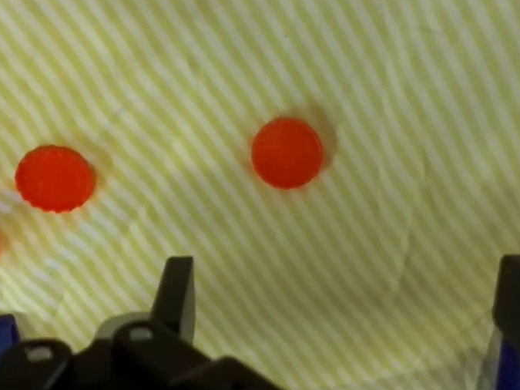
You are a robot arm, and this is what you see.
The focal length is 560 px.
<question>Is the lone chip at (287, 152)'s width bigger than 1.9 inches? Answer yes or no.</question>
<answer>no</answer>
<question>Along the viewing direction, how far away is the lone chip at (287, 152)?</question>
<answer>roughly 248 millimeters</answer>
